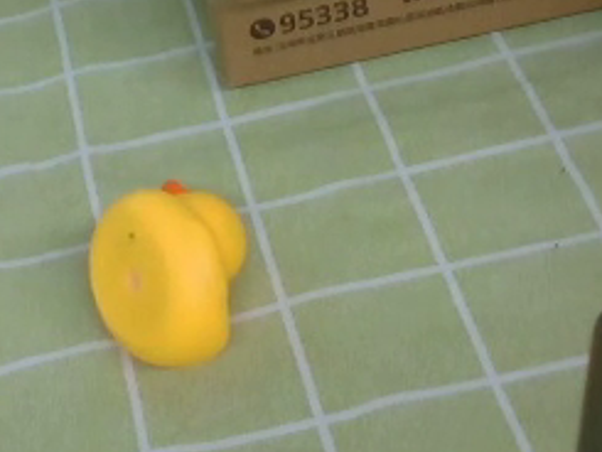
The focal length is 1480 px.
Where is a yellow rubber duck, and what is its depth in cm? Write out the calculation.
Location: (170, 271)
Edge pixels: (159, 190), (159, 364)
Size in pixels = 364 - 190 = 174 px
Physical size ≈ 4.9 cm
Distance from the camera = focal length * physical size / size in pixels = 1480 * 4.9 / 174 = 41.7 cm
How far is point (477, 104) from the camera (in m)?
0.476
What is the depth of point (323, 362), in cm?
41.2
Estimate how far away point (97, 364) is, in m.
0.425
